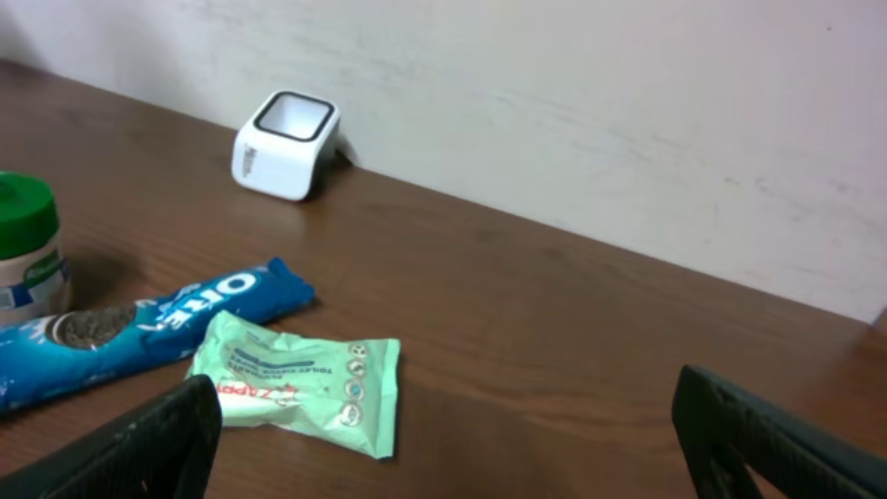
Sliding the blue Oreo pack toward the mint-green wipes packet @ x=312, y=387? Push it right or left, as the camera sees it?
right
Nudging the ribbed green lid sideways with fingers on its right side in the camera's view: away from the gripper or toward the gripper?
away from the gripper
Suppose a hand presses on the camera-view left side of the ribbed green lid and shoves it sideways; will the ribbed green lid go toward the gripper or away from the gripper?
toward the gripper
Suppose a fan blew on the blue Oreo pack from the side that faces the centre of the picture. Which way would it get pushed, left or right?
left
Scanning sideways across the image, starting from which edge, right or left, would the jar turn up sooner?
left
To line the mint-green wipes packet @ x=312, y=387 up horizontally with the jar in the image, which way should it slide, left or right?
left
